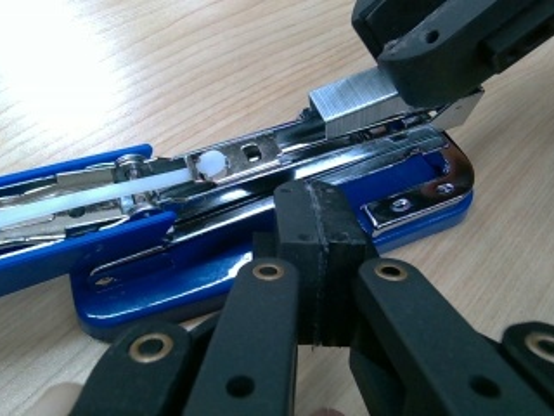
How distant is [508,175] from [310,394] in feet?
0.38

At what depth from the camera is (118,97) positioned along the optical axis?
15.6cm

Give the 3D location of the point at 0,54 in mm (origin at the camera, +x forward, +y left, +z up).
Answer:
(164, 124, 69)

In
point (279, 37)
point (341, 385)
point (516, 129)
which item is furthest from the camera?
point (279, 37)

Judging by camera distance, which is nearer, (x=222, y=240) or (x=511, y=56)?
(x=511, y=56)

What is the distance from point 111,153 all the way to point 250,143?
0.120 ft

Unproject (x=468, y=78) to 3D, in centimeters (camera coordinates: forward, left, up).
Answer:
(8.7, -4.4, 3.0)

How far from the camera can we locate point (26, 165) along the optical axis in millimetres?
132

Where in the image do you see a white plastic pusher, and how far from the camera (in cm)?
(75,203), 8.8 cm

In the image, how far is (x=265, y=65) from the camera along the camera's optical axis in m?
0.18

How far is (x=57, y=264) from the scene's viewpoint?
0.281 ft

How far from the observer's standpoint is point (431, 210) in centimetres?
11.9

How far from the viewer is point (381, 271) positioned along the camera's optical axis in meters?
0.07

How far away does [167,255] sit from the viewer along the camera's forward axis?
0.341 ft

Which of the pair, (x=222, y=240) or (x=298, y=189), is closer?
(x=298, y=189)

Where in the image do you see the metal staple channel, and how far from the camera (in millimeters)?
(265, 156), 102 millimeters

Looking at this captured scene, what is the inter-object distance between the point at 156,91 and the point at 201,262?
0.09 meters

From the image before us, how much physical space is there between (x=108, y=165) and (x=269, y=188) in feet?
0.14

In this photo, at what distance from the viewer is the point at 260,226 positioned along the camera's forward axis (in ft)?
0.35
